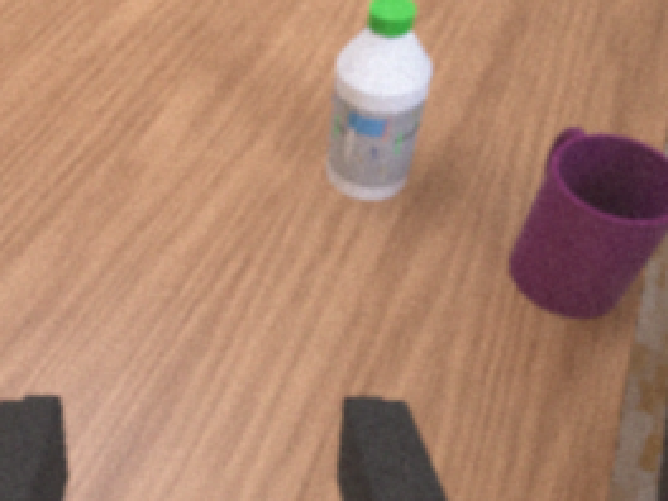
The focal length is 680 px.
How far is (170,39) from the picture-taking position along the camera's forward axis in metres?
0.659

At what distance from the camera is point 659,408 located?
1.465 m

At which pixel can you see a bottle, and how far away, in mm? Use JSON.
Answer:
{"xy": [378, 102], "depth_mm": 469}

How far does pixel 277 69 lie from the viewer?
640 mm

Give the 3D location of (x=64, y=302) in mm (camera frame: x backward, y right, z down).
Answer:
(-469, -196, 37)

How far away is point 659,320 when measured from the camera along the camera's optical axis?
158.4 centimetres

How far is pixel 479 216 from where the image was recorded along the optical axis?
550 mm

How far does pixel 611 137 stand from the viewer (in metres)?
0.464

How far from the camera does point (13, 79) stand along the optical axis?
607mm

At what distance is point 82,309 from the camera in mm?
467

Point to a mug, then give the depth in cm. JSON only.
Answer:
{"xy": [585, 244], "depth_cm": 44.4}
